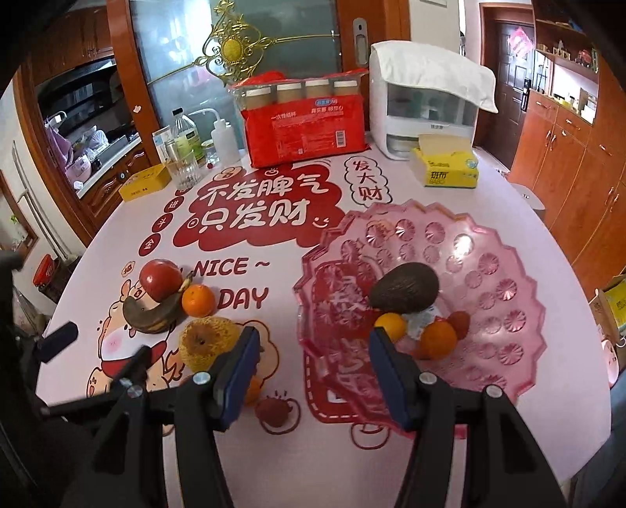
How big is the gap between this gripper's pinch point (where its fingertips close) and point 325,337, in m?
0.075

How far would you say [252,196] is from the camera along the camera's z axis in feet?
1.492

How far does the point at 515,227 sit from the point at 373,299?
359 mm

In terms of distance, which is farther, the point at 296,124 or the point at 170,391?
the point at 296,124

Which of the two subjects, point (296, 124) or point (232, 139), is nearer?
point (296, 124)

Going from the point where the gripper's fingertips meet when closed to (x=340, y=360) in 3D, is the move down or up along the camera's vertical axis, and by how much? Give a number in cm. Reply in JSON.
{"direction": "down", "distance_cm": 4.1}

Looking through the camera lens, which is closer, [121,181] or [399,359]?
[399,359]

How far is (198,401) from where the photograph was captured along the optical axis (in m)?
0.063

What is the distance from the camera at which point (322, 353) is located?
0.181 meters

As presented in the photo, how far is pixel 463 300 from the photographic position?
255 mm

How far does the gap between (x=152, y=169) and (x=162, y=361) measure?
0.617 metres

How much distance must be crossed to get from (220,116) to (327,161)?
0.390 meters

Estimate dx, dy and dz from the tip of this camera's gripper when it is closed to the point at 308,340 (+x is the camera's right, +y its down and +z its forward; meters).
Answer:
(-0.005, 0.020, 0.055)

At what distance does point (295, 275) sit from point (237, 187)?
29.2cm

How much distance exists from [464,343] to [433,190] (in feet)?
1.054

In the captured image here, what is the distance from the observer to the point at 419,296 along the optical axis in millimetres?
230

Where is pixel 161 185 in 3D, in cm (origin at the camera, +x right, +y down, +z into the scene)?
(-43.1, -23.8, 55.0)

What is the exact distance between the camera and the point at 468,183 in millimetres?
408

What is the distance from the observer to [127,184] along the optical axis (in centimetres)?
53.8

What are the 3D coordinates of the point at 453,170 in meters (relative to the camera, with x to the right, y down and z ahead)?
(0.279, -0.197, 0.390)

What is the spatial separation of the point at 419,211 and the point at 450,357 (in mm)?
186

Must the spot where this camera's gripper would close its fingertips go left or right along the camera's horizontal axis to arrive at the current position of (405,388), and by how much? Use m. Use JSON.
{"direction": "right", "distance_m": 0.031}

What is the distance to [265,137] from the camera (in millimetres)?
466

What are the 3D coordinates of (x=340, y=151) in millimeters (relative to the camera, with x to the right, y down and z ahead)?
(64, -286, 526)

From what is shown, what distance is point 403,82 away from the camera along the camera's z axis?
0.329 metres

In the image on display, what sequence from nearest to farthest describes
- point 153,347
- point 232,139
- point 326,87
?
point 153,347
point 326,87
point 232,139

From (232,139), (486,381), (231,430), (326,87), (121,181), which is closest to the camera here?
(486,381)
